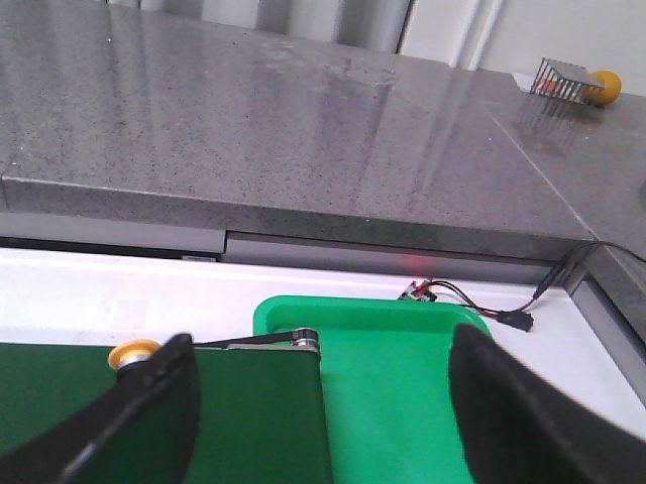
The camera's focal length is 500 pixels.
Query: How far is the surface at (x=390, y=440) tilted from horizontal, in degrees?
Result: 1°
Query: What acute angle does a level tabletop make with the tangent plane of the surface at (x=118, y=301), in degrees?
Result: 0°
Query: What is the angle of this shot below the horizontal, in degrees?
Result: 38°
